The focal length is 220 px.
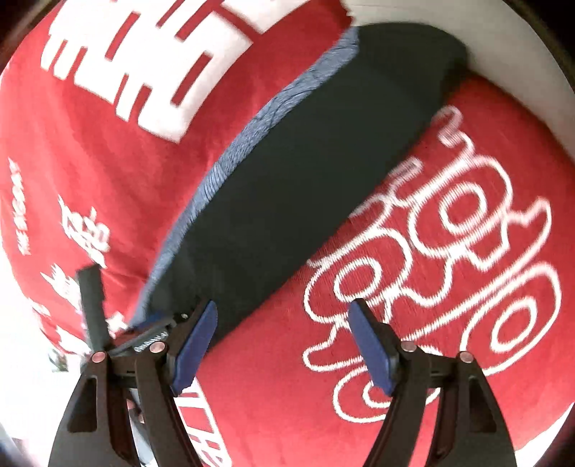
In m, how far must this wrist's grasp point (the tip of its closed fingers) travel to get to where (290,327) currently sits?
0.041

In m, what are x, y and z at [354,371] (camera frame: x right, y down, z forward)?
(0.047, 0.083, 0.119)

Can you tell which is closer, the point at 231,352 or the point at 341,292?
the point at 341,292

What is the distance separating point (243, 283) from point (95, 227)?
325 mm

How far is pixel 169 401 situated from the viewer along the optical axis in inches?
1.89

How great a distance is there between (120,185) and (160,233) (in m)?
0.130

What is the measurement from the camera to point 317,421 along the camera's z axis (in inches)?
4.93

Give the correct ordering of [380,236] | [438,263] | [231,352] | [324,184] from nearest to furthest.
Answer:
[438,263] < [380,236] < [324,184] < [231,352]

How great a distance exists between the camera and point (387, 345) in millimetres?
71

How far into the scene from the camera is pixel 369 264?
0.422 ft

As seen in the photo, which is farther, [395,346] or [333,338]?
[333,338]

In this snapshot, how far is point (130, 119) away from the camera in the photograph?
194mm

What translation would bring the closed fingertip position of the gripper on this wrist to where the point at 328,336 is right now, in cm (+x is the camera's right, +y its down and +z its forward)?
(3.1, 2.6, 0.8)

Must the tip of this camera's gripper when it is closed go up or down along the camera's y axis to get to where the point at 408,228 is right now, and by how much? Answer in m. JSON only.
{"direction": "up", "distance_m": 0.045}

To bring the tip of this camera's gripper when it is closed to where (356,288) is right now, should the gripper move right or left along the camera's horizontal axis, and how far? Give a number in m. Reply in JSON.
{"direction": "right", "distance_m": 0.046}

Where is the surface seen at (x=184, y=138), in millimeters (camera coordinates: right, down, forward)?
(-126, -136, 245)

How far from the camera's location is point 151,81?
170 millimetres

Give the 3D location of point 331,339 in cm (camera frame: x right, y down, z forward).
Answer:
(3.4, 6.5, 13.5)

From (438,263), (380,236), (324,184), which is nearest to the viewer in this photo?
(438,263)

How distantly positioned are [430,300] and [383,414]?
8.0cm

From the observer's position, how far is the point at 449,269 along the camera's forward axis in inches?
3.75

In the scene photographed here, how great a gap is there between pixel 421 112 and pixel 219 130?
235 mm

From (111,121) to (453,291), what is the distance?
0.371 metres

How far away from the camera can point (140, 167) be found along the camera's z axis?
25.0cm

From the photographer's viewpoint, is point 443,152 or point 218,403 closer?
point 443,152

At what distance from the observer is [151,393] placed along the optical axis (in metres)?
0.047

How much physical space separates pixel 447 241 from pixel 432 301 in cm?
3.5
